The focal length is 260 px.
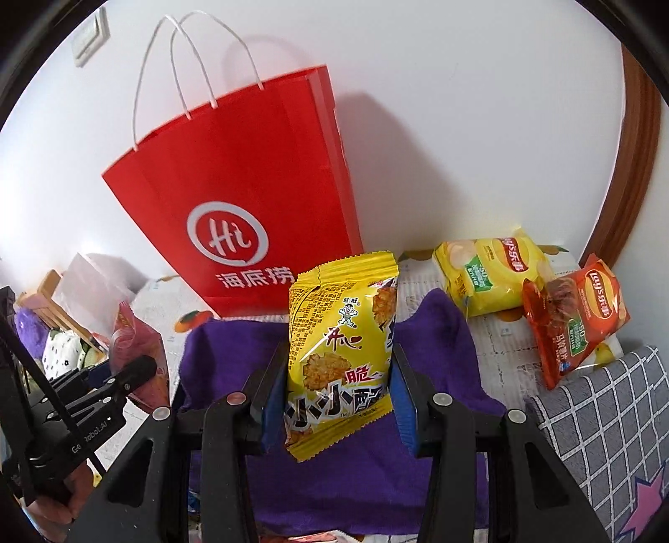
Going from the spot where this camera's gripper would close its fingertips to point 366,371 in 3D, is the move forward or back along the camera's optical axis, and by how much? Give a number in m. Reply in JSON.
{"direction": "back", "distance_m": 0.037}

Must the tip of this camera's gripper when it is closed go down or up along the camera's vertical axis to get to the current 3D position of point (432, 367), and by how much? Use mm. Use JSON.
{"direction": "down", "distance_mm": 49}

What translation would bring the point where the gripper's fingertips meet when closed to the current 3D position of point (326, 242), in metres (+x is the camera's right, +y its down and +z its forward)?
(-0.013, -0.075, 0.102)

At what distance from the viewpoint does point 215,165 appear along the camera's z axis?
0.163m

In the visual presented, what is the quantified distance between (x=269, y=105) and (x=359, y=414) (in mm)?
181

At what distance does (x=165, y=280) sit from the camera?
1.478 ft

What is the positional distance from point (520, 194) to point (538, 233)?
0.316ft

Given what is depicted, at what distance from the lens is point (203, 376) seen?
0.277 metres

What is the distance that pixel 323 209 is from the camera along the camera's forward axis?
0.203 metres

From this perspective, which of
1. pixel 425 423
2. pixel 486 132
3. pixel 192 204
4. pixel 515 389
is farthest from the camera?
pixel 486 132

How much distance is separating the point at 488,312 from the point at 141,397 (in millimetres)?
361

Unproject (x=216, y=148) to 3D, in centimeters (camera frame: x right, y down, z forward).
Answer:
(-9.0, -9.9, 15.2)

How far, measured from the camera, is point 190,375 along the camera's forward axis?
262 millimetres

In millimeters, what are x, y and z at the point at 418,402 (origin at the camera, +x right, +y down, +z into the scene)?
(25, 37, 73)

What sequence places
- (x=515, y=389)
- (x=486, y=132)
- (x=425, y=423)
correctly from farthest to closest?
(x=486, y=132), (x=515, y=389), (x=425, y=423)

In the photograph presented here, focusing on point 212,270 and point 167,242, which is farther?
point 212,270

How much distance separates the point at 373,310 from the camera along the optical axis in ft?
0.285

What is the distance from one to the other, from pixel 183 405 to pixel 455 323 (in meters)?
0.321

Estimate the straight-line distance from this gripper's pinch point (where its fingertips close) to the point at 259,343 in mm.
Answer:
195

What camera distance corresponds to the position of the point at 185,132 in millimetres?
138

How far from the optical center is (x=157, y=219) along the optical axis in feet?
0.667

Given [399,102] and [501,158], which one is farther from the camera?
[501,158]

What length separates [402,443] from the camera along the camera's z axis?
0.668 ft

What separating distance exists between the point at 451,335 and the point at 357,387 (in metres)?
0.182

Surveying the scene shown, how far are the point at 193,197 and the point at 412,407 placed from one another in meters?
0.218

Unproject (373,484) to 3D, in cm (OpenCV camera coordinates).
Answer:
(3.0, 18.1, 18.0)

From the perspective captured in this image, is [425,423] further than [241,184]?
No
